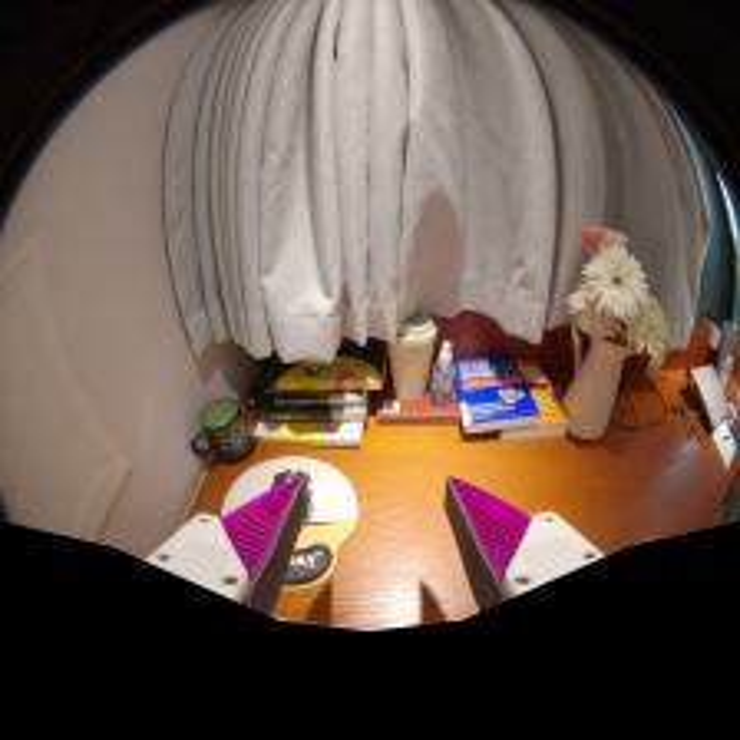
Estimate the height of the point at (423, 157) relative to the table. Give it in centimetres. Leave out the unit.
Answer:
46.2
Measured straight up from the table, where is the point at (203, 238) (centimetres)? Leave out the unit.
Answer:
38.8
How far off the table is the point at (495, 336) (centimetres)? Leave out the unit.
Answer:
10.3
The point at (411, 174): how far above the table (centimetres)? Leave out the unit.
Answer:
43.5
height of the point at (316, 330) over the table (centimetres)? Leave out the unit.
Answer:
23.7
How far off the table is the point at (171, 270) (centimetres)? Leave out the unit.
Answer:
35.6
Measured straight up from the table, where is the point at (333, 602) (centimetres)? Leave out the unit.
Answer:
0.0
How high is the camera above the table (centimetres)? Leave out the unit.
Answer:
41.1
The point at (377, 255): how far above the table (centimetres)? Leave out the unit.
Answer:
32.2
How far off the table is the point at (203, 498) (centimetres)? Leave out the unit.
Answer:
0.0
